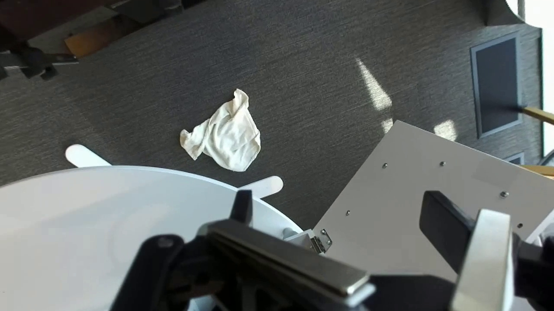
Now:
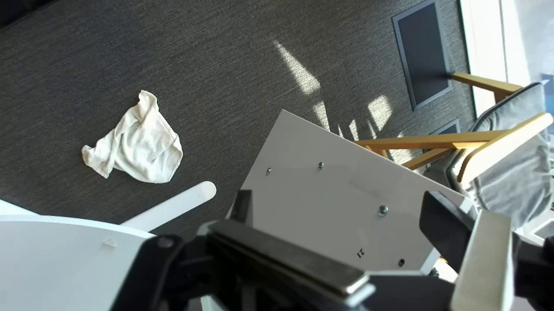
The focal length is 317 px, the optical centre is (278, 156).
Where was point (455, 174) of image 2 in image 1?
hidden
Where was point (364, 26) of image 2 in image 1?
[442, 53]
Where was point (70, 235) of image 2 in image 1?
[217, 193]
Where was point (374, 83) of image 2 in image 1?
[443, 107]
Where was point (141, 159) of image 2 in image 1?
[226, 148]
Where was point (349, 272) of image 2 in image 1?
on the gripper
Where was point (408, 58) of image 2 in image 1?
[480, 88]
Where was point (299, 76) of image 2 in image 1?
[374, 93]
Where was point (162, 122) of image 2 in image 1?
[249, 118]
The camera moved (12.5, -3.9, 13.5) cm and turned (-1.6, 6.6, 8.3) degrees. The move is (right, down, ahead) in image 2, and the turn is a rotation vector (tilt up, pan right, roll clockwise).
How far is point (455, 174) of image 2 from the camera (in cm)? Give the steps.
Match in image 1: hidden, so can't triangulate
Depth ≈ 108.0 cm
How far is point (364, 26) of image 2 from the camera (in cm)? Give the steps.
Match in image 1: (442, 53)
Lens distortion: small
Corrected for the turn = (442, 53) rotated by (1.6, -6.6, -8.3) degrees = (383, 29)
Disparity in x = 383 − 364 = 19 px
Pixels from centre = 383 − 278 = 105 px
Depth = (focal length × move right − pixels from centre × move ahead) / disparity = (317 × 12.5 − 105 × 13.5) / 19 = (3962.5 − 1417.5) / 19 = 2545 / 19 = 133.9 cm
